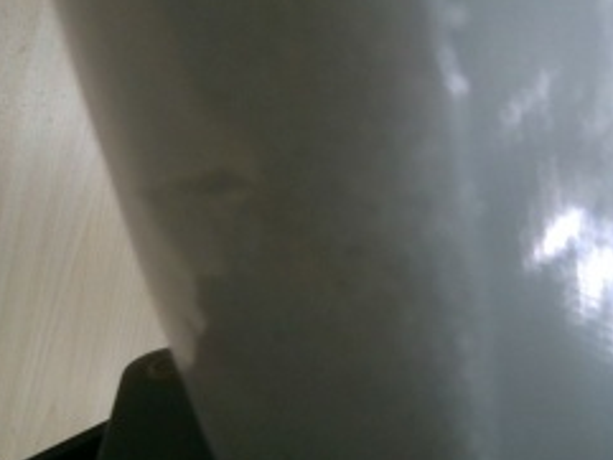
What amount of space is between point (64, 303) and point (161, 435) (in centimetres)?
24.3

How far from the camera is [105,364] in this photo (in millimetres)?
346

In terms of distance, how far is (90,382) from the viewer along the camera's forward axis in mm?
332

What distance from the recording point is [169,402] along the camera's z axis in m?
0.07

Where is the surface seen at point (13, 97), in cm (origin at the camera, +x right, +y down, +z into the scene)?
(-10.9, -5.0, 22.3)

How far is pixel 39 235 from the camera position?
10.07 inches

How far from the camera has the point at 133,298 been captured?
1.193 ft

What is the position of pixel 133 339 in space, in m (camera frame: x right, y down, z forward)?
(-0.110, 0.071, 0.374)

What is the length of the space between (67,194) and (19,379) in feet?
0.28

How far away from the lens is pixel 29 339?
267 millimetres

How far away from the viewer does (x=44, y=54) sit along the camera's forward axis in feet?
0.77

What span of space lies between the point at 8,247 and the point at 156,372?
0.19 meters

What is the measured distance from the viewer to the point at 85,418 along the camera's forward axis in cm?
33.4

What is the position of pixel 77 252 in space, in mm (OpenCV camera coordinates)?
(-111, 11, 288)

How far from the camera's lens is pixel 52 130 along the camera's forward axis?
24.9cm
